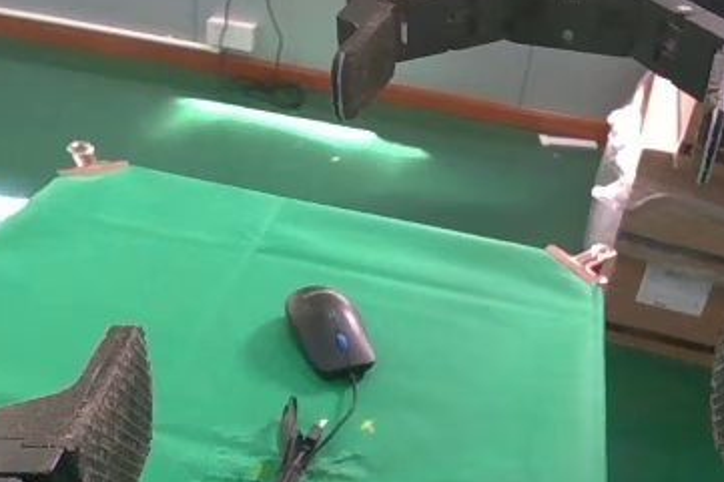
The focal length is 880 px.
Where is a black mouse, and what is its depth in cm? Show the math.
Pixel: (325, 320)
Edges: (300, 347), (359, 317)
Apparent size = sqrt((359 - 300)^2 + (347 - 317)^2) = 66 px
Actual size ≈ 5.6 cm
Distance = focal length * actual size / apparent size = 880 * 5.6 / 66 = 74.7 cm
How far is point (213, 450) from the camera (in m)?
0.631
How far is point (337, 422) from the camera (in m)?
0.668
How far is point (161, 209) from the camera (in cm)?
91.5
